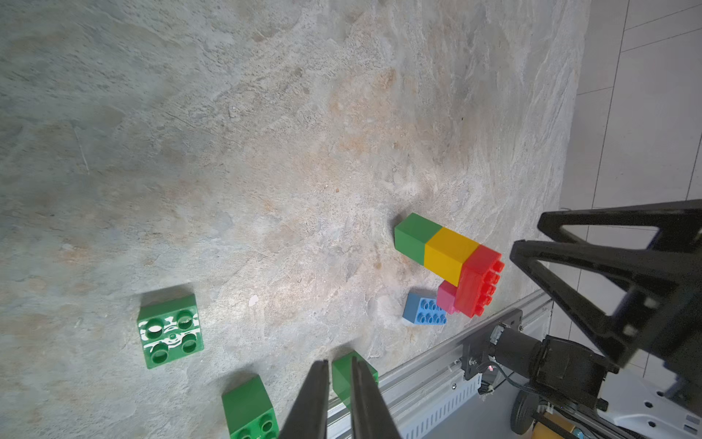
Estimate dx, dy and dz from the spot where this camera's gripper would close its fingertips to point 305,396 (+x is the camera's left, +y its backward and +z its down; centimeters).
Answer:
(1.0, 2.2, -0.4)

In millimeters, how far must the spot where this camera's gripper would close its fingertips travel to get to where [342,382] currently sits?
180

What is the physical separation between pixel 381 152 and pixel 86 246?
0.232m

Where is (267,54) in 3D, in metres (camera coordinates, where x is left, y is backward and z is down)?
(0.053, -0.177, -0.120)

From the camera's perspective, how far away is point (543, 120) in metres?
0.457

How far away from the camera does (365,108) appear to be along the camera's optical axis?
0.230m

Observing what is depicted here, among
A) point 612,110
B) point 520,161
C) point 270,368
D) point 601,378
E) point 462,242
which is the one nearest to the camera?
point 270,368

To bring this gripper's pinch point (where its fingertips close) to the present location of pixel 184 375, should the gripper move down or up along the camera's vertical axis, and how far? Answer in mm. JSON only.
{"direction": "down", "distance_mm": 48}

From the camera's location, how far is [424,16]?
0.834 ft

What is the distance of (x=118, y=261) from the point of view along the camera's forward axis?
0.149 m

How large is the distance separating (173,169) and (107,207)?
40 millimetres

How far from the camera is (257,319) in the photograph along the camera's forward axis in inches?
7.99

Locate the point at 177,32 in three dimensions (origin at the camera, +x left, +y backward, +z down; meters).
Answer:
(0.098, -0.148, -0.112)

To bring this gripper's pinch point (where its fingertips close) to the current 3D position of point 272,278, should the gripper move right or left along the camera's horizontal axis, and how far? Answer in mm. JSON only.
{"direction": "left", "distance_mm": 57}

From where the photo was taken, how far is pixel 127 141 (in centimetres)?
14.3

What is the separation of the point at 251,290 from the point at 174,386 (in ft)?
0.260

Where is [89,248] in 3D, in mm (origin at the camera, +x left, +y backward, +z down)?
(144, -141, 9)

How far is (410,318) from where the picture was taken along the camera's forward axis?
0.308m

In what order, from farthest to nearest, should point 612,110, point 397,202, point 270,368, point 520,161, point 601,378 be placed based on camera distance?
point 612,110, point 520,161, point 601,378, point 397,202, point 270,368

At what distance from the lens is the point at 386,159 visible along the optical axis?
25.4 cm

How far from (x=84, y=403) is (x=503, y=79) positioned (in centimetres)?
54.2

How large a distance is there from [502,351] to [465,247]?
1.010ft

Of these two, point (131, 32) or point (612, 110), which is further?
point (612, 110)

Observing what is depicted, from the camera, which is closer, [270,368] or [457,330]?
[270,368]

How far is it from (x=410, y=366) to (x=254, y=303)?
24.4 centimetres

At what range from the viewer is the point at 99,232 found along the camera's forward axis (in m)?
0.142

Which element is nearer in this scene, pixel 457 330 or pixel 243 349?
pixel 243 349
